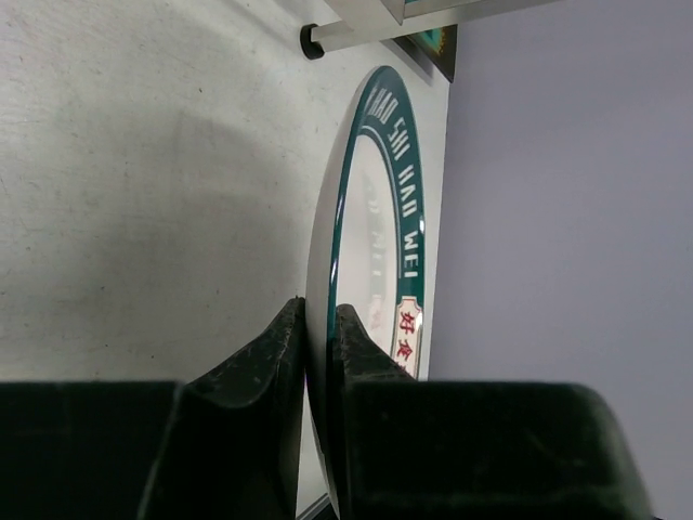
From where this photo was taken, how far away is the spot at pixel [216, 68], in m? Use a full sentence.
Looking through the camera, the spot at pixel [216, 68] is about 0.239 meters away.
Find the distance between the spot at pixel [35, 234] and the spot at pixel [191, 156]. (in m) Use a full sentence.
The straight-line distance between the spot at pixel [35, 234] and the spot at pixel [191, 156] is 0.087 meters.
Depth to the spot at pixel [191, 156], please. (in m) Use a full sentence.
The spot at pixel [191, 156] appears at a camera distance of 0.229 meters.
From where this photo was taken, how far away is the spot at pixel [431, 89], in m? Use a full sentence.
The spot at pixel [431, 89] is at a depth of 0.535 meters.
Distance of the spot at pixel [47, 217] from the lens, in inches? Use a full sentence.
Looking through the camera, the spot at pixel [47, 217] is about 6.7 inches away.
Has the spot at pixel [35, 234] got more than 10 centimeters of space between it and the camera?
Yes.
